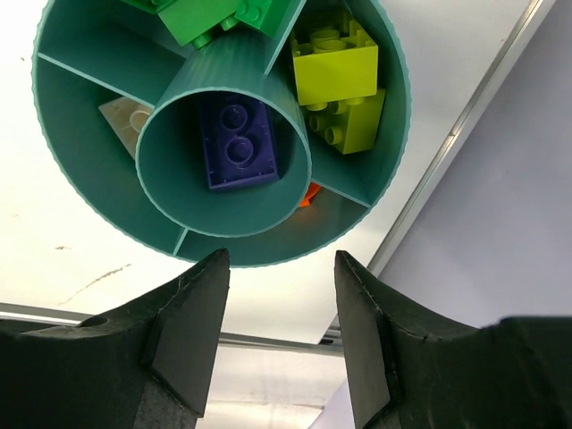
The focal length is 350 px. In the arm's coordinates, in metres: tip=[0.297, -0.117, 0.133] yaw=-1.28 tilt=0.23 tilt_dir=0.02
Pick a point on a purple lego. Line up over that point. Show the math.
Purple lego: at (237, 144)
Spot straight below the gripper: (276, 133)
Offset right in the picture ≈ -0.018 m
Offset up in the picture ≈ 0.031 m (as if seen from straight overhead; perspective puts the point's pixel below the landing spot)
Picture right, in the arm's axes = (cos(yaw), sin(yaw)) = (cos(-1.28), sin(-1.28)) = (0.287, -0.958)
Picture up, in the arm's axes = (-sin(yaw), cos(yaw)) = (0.958, 0.287)
Move = offset right × picture right + offset up × picture up = -0.018 × (0.287, -0.958) + 0.031 × (0.958, 0.287) = (0.025, 0.026) m
New position = tip + move = (0.297, -0.117) + (0.025, 0.026) = (0.322, -0.091) m
Distance to move = √(0.025² + 0.026²) = 0.036 m
Lined up before moving (within 0.02 m)? 0.036 ≥ 0.02, so no
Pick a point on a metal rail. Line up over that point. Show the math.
Metal rail: at (483, 99)
Spot straight below the gripper: (276, 133)
Offset right in the picture ≈ 0.150 m
Offset up in the picture ≈ 0.017 m
Picture right, in the arm's axes = (cos(yaw), sin(yaw)) = (cos(-1.28), sin(-1.28)) = (0.287, -0.958)
Picture up, in the arm's axes = (-sin(yaw), cos(yaw)) = (0.958, 0.287)
Move = offset right × picture right + offset up × picture up = 0.150 × (0.287, -0.958) + 0.017 × (0.958, 0.287) = (0.059, -0.139) m
New position = tip + move = (0.297, -0.117) + (0.059, -0.139) = (0.356, -0.256) m
Distance to move = √(0.059² + (-0.139)²) = 0.151 m
Lined up before moving (within 0.02 m)? 0.151 ≥ 0.02, so no
